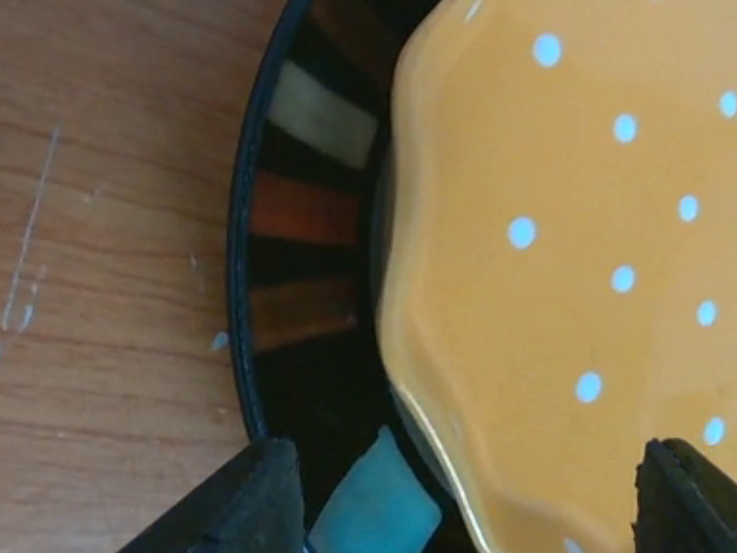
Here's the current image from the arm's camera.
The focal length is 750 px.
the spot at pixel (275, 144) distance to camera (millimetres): 136
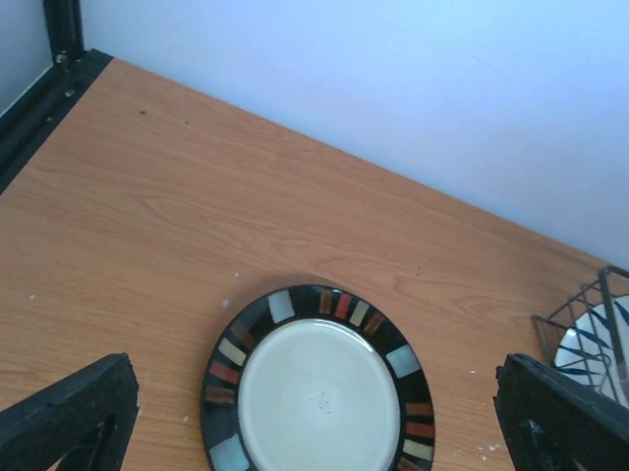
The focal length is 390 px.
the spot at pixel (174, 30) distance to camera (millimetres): 476
